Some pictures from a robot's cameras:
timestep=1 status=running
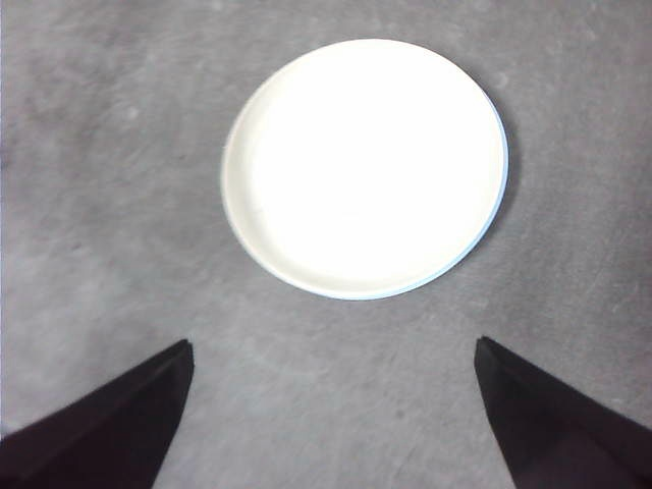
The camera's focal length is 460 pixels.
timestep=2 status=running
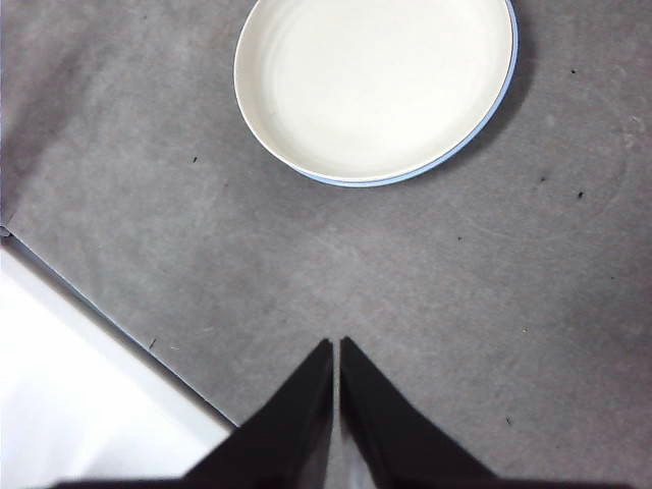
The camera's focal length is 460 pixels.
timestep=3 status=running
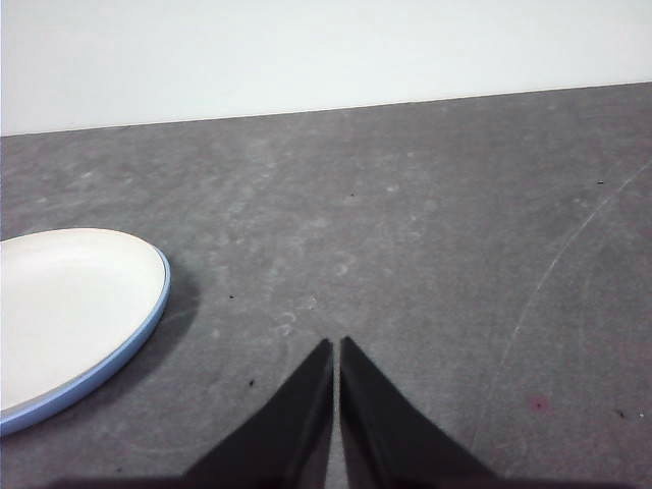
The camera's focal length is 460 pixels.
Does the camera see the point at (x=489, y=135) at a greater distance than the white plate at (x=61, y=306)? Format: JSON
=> {"estimate": true}
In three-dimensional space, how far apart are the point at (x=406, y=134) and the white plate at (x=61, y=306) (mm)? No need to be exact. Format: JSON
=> {"estimate_mm": 426}
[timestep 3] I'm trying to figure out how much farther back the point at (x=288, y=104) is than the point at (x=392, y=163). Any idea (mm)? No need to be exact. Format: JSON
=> {"estimate_mm": 209}
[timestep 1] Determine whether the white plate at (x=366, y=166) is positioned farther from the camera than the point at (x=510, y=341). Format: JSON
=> {"estimate": true}
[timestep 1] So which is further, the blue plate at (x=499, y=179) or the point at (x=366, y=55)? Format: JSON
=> {"estimate": "point at (x=366, y=55)"}
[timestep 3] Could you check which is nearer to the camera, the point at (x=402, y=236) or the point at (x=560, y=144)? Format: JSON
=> {"estimate": "point at (x=402, y=236)"}
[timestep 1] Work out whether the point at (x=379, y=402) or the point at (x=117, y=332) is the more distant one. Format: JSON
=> {"estimate": "point at (x=117, y=332)"}
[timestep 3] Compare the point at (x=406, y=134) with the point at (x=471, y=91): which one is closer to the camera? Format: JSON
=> {"estimate": "point at (x=406, y=134)"}
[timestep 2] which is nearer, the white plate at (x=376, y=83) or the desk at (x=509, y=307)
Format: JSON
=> {"estimate": "desk"}
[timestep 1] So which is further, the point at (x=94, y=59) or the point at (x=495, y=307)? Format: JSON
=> {"estimate": "point at (x=94, y=59)"}
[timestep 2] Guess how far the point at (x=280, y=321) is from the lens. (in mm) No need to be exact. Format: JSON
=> {"estimate_mm": 337}
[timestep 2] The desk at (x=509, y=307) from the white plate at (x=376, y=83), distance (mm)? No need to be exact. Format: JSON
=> {"estimate_mm": 193}
